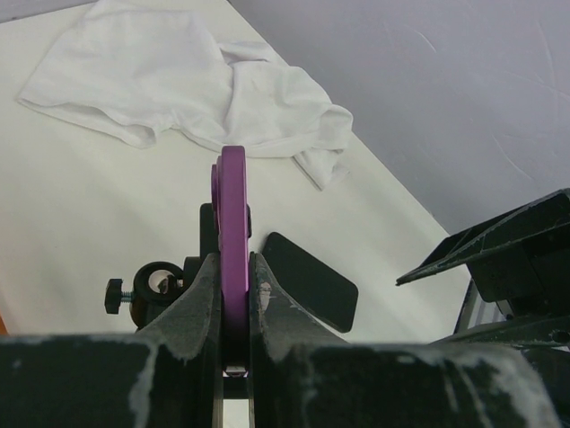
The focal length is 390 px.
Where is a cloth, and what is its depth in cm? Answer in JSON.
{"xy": [136, 76], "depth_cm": 49.8}
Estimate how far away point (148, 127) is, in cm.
45.8
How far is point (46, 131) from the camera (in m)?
0.416
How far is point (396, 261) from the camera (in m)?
0.581
